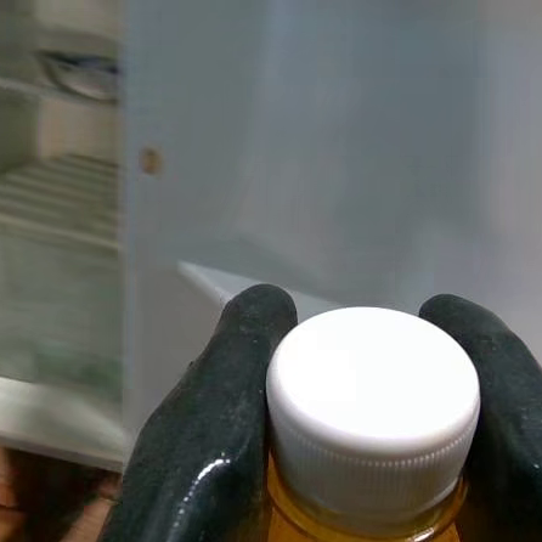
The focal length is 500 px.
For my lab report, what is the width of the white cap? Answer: 2.6 centimetres
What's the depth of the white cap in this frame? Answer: 6.2 centimetres
